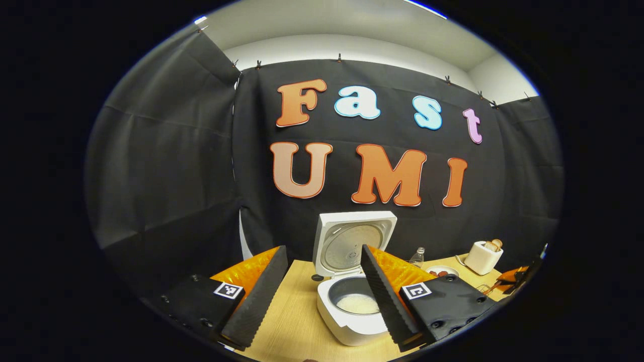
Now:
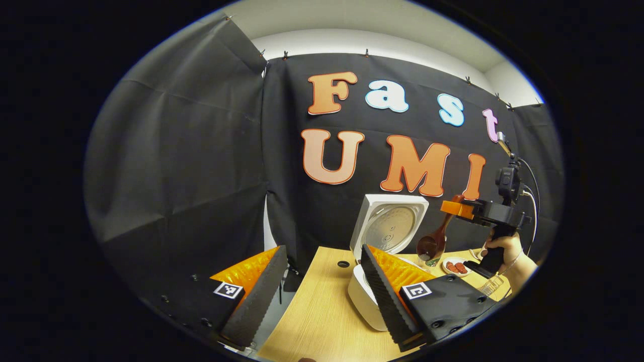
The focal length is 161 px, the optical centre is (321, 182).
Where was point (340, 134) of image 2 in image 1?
[308, 147]
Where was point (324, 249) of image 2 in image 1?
[299, 262]
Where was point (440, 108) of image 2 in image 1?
[416, 112]
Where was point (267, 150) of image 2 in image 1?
[238, 164]
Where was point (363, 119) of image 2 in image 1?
[332, 129]
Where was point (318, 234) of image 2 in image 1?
[294, 246]
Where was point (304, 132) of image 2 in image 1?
[272, 146]
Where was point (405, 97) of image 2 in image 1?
[377, 103]
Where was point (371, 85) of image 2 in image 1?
[341, 92]
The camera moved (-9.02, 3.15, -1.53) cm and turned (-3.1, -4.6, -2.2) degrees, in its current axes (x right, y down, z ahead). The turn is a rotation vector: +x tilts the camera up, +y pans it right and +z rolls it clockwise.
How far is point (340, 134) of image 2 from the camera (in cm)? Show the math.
In image 1: (308, 147)
Lens distortion: too large to triangulate
Depth by eye ≈ 77.0 cm
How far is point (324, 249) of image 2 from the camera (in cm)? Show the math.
In image 1: (299, 262)
Lens distortion: too large to triangulate
Depth by eye ≈ 80.2 cm
